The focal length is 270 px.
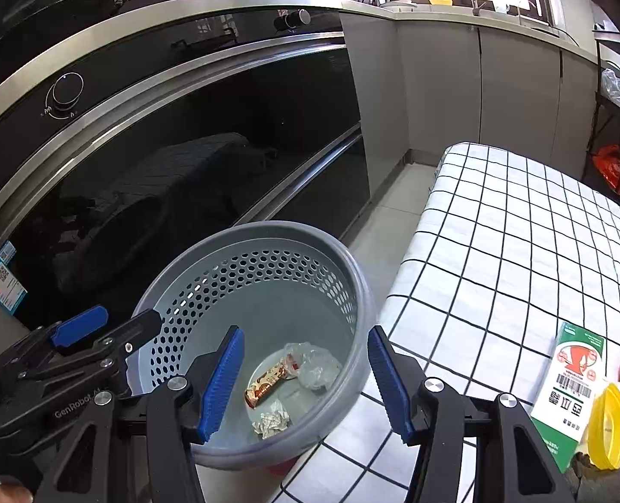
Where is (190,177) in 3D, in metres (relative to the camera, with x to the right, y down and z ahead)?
(-0.180, -0.116, 0.363)

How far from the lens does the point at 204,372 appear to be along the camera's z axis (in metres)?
0.081

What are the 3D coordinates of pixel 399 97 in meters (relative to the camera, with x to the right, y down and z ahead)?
(0.380, -0.661, 0.943)

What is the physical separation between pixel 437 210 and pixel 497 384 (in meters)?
0.217

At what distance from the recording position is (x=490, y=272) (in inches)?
8.72

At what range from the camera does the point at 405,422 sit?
2.49 inches

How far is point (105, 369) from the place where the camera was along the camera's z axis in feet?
0.263

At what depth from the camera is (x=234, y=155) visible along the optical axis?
1.376 feet

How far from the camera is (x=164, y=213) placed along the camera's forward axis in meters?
0.346

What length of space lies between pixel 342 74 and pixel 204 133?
448mm

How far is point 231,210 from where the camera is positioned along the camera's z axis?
0.451 m

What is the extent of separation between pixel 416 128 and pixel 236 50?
1000mm

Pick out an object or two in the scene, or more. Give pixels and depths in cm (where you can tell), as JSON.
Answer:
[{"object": "crumpled clear plastic film", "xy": [315, 365]}, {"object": "crumpled paper ball", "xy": [272, 423], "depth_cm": 33.3}, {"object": "green-and-white carton", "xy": [571, 378]}, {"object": "checked cloth", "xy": [519, 237], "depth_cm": 24.2}, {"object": "snack wrapper", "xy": [267, 385], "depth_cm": 39.2}, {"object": "yellow ring lid", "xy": [607, 425]}]

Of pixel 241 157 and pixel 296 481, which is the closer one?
pixel 296 481

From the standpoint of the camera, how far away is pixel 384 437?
14.4cm

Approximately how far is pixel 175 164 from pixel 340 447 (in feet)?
1.286

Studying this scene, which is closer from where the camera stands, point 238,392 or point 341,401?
point 341,401

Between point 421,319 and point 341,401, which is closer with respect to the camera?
point 341,401
